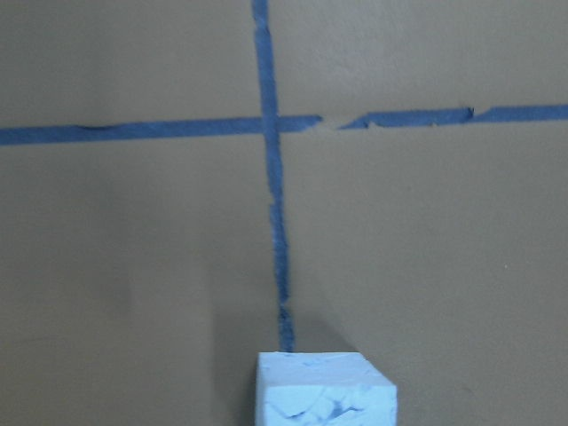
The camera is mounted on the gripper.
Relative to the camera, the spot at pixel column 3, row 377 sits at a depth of 23.0cm.
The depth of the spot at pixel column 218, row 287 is 24.2cm.
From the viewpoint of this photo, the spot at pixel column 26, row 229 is 23.6cm away.
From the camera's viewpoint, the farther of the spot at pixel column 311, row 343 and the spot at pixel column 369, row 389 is the spot at pixel column 311, row 343.
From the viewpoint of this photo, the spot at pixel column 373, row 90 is 25.5cm away.
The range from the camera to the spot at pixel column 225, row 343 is 24.1cm.
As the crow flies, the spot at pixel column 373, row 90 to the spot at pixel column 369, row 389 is 17.1cm.
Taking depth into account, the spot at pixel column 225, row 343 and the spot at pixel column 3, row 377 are 12.5cm apart.
